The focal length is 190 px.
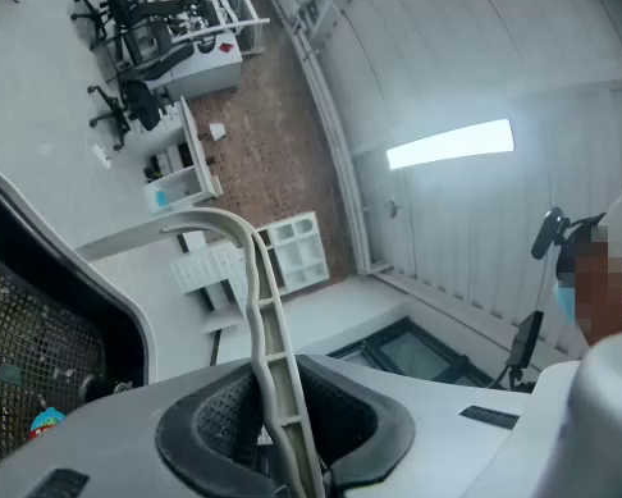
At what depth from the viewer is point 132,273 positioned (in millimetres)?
1076

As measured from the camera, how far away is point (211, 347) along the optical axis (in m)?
2.074

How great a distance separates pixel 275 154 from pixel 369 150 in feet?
3.955

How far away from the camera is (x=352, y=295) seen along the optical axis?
2.626 meters

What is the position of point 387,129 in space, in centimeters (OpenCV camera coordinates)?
(87.4, -131.1, 196.8)

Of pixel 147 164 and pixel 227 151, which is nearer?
pixel 147 164

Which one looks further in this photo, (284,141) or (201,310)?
(284,141)

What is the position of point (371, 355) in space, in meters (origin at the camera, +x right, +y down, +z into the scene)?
(0.671, 1.102, 1.876)

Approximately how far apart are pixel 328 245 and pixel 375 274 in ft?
2.676

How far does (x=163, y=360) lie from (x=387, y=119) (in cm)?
311.0

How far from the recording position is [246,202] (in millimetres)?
2453

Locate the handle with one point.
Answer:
(278,357)

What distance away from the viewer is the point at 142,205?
146.8 centimetres

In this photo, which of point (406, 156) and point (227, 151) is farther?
point (227, 151)

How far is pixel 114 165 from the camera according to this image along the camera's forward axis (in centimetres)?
107.8

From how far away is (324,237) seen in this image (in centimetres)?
289.1

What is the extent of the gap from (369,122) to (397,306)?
220.5 centimetres

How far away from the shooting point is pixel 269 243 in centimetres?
254.4
